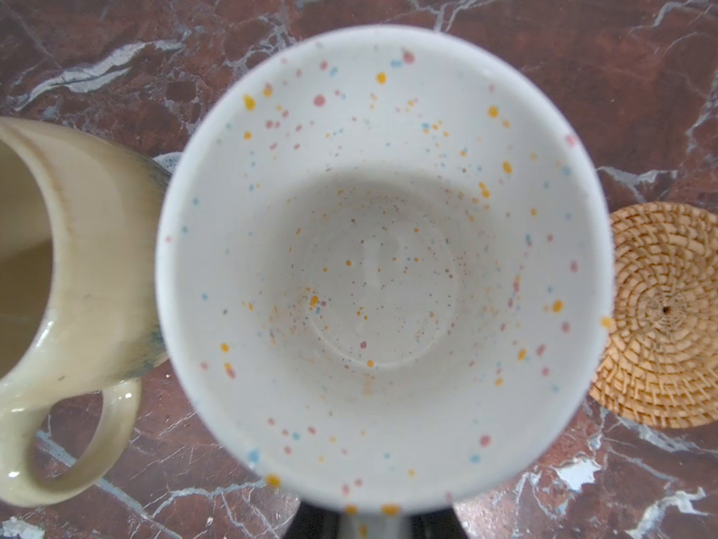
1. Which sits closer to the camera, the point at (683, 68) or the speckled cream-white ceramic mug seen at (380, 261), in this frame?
The speckled cream-white ceramic mug seen at (380, 261), it seems.
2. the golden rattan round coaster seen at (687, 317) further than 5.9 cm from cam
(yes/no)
yes
